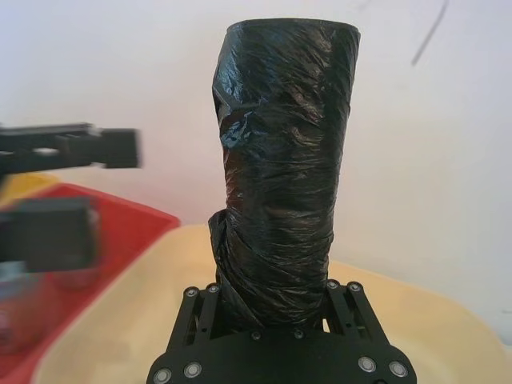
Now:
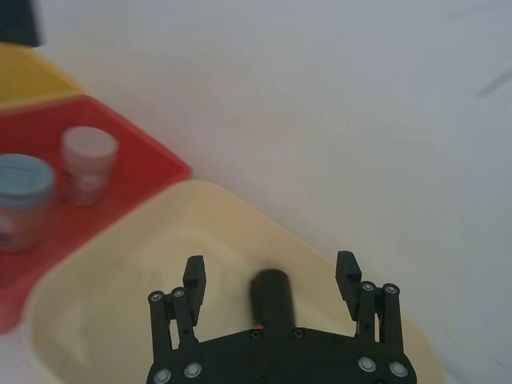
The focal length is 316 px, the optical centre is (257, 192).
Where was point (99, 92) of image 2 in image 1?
[117, 192]
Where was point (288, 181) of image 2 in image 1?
hidden
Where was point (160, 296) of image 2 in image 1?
on the gripper
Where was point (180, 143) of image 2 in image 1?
[200, 215]
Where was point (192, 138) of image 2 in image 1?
[210, 207]
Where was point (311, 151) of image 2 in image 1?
hidden
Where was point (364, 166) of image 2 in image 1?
[375, 180]
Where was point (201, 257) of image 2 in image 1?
moved
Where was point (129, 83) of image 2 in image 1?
[142, 176]
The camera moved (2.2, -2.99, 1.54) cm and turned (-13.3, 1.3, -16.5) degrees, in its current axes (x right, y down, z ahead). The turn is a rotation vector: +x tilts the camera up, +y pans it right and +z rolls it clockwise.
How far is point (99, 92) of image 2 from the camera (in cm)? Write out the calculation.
Same point in image 1: (117, 192)
Lens distortion: small
With the camera's turn undone = (117, 192) rotated by (13.3, -1.3, 16.5) degrees = (119, 74)
Disparity in x = 119 - 99 = 20 px
Pixels from centre = 119 - 257 = -138 px
Depth = (focal length * move right - pixels from centre * move ahead) / disparity = (316 * 2.2 - (-138) * 1.54) / 20 = (695.2 - (-212.52)) / 20 = 907.72 / 20 = 45.4 cm
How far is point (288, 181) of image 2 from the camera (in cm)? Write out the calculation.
Same point in image 1: hidden, so can't triangulate
Depth ≈ 40.9 cm
